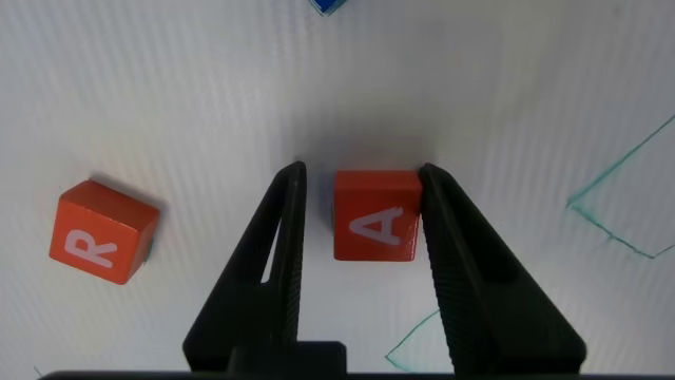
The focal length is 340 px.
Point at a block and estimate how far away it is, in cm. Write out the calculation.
Pixel: (107, 222)
Edge pixels: (86, 270), (116, 191)
Apparent size = sqrt((116 - 86)**2 + (270 - 191)**2) = 85 px
True size ~ 3.2 cm
Depth = focal length * true size / apparent size = 340 * 3.2 / 85 = 12.8 cm
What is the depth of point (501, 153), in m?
0.118
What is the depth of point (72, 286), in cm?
15.2
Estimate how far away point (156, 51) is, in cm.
10.7
